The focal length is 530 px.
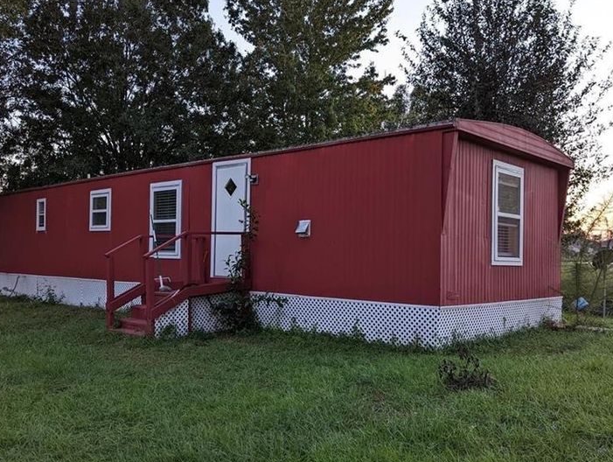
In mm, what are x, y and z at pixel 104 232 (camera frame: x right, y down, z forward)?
(-3926, 25, 10079)

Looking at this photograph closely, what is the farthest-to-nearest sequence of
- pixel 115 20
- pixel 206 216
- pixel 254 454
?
pixel 115 20 → pixel 206 216 → pixel 254 454

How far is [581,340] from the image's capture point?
662 cm

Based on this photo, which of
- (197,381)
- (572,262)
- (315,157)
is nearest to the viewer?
(197,381)

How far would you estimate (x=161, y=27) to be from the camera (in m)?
16.0

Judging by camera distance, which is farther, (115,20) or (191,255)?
(115,20)

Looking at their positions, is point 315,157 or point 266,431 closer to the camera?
point 266,431

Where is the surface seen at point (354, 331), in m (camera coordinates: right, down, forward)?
(0.58, 1.22, 6.51)

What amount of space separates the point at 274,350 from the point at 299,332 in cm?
91

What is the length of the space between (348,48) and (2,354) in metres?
15.4

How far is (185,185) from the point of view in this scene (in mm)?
8650

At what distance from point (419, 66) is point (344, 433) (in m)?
10.2

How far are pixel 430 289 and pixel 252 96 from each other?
1224cm

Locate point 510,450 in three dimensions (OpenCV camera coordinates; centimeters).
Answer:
(105, 114, 282)

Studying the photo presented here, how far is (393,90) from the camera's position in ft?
65.8

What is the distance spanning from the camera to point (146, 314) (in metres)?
6.85

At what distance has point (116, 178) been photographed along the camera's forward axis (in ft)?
32.4

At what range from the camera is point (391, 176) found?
632cm

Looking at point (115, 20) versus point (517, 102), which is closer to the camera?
point (517, 102)

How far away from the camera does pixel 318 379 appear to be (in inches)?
178

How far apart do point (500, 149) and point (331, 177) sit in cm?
220

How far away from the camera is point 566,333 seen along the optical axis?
7.27 meters

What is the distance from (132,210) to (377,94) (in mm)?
11936
